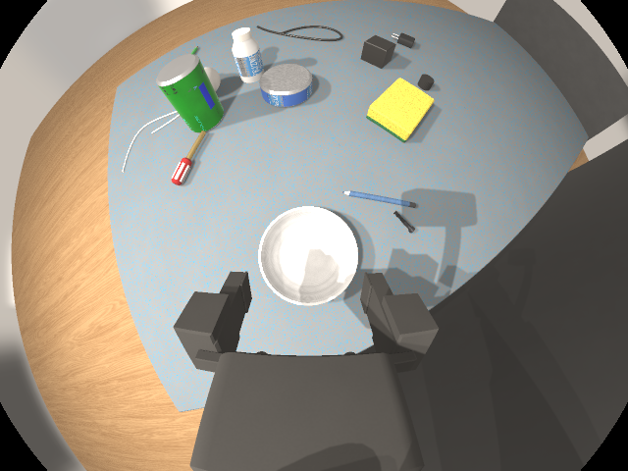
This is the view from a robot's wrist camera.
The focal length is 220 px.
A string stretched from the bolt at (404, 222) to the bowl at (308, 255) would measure 131 mm.
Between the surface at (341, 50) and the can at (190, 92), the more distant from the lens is the surface at (341, 50).
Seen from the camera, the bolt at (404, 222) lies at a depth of 271 mm.
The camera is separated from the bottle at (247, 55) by 262 mm.
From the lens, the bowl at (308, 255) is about 266 mm away.
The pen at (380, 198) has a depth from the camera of 277 mm.
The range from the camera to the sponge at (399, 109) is 281 mm.
